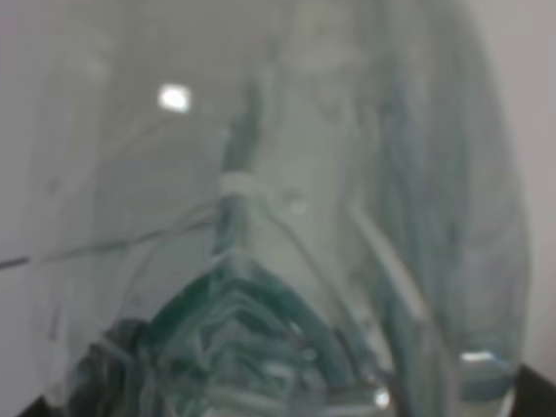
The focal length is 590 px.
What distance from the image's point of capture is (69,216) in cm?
23.8

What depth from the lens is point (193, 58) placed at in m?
0.238

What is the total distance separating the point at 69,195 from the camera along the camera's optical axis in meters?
0.239

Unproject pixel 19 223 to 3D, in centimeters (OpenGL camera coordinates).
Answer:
(-10.4, -0.6, -24.0)

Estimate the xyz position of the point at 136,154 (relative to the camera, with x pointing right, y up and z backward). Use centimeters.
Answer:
(-5.8, 2.2, -24.2)

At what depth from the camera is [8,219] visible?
23.9cm

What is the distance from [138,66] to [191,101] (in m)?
0.024

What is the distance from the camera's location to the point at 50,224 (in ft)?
0.781

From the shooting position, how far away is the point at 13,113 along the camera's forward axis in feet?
0.744

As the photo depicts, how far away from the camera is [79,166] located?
0.788ft

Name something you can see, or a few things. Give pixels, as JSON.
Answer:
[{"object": "bottle", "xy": [277, 246]}]

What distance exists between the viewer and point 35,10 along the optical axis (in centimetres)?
21.6
